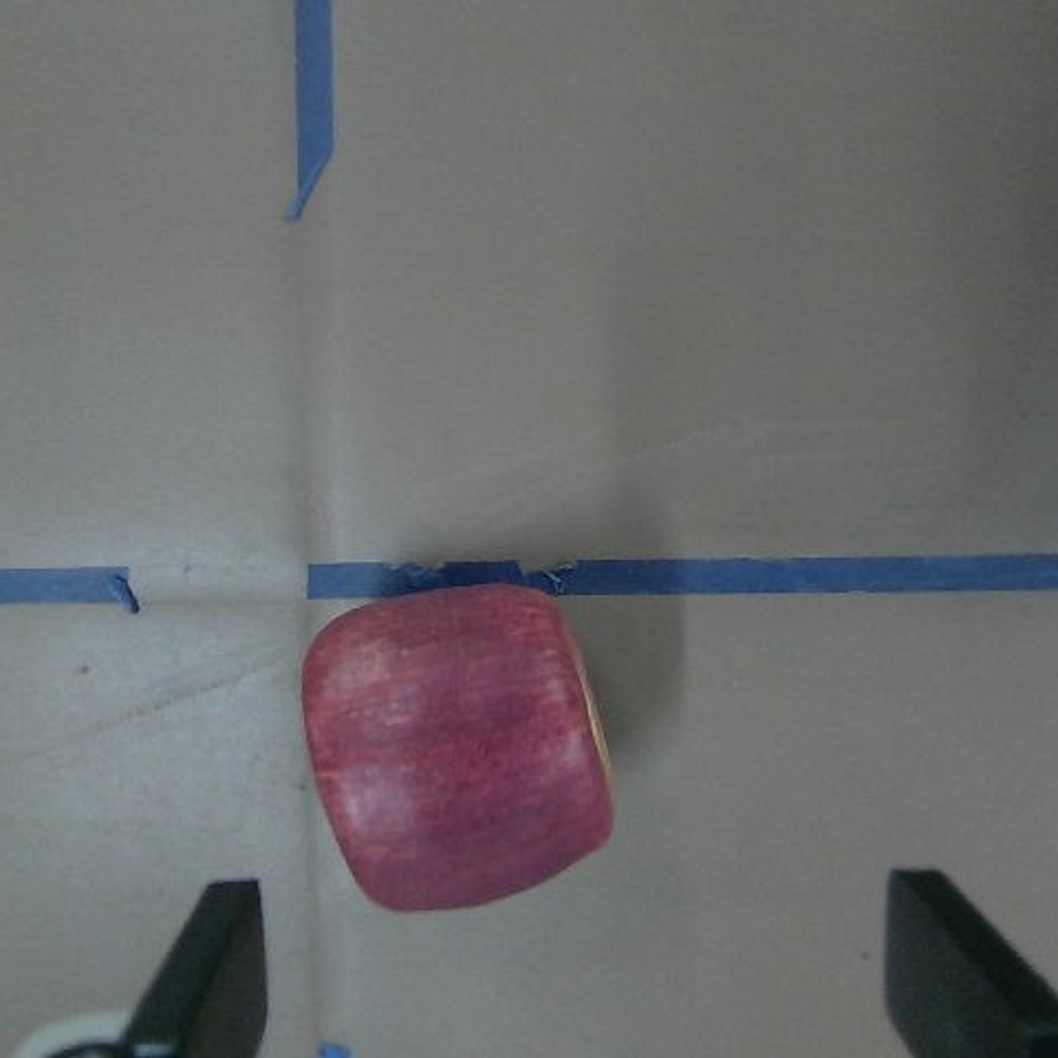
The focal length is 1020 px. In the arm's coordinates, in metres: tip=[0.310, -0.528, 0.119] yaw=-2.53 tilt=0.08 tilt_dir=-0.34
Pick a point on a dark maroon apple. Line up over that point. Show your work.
Dark maroon apple: at (459, 761)
Going straight down, the gripper lands at: (562, 790)
Error right in the image ~ -0.022 m
Error up in the image ~ 0.007 m
Image right, in the arm's axes = (cos(yaw), sin(yaw)) = (cos(-2.53), sin(-2.53)) = (-0.819, -0.574)
Image up, in the arm's axes = (-sin(yaw), cos(yaw)) = (0.574, -0.819)
Move = error right * image right + error up * image up = -0.022 * (-0.819, -0.574) + 0.007 * (0.574, -0.819) = (0.022, 0.007) m
Target = tip + move = (0.310, -0.528) + (0.022, 0.007) = (0.332, -0.521) m
Length of the move = sqrt(0.022**2 + 0.007**2) = 0.023 m
Already lined up (within 0.02 m)? 0.023 >= 0.02, so no
